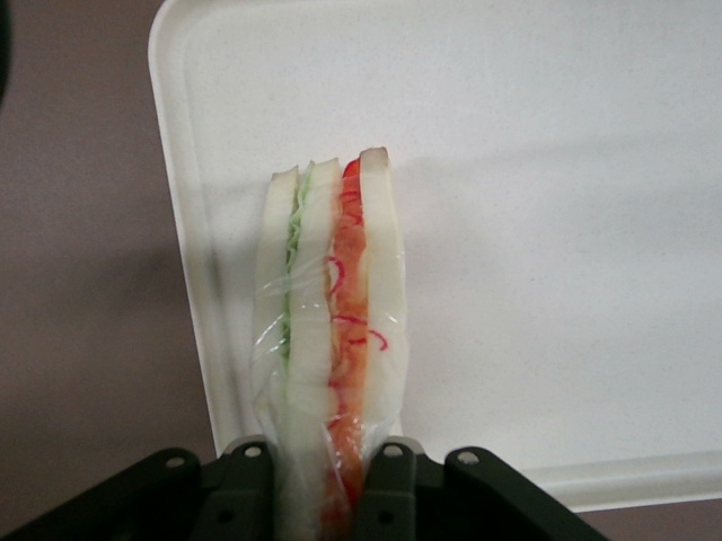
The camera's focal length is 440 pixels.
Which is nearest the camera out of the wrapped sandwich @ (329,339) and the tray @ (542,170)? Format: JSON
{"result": "wrapped sandwich"}
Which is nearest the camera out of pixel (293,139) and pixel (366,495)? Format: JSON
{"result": "pixel (366,495)"}
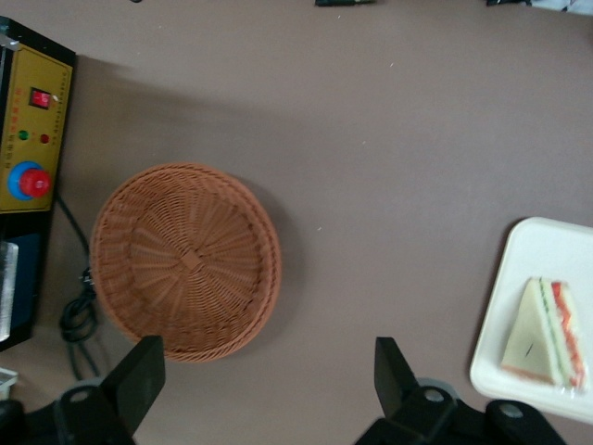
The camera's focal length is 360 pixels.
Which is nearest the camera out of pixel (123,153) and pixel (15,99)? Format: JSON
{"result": "pixel (15,99)"}
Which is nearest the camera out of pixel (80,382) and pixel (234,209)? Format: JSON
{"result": "pixel (234,209)"}
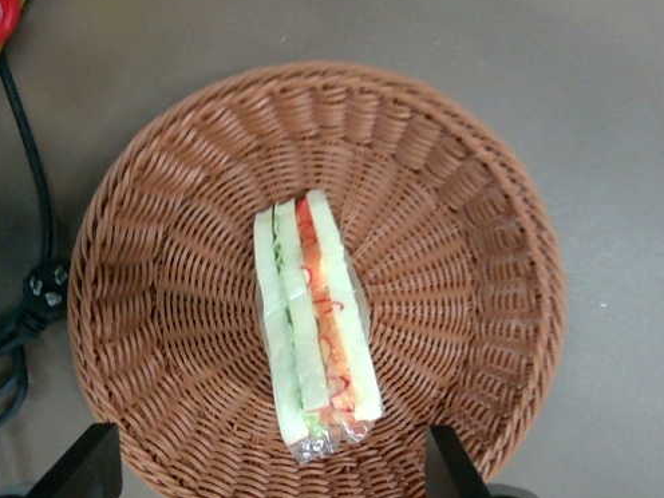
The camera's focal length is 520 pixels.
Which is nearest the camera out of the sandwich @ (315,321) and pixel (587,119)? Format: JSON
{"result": "sandwich @ (315,321)"}
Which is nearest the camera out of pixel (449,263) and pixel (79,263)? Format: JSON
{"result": "pixel (79,263)"}
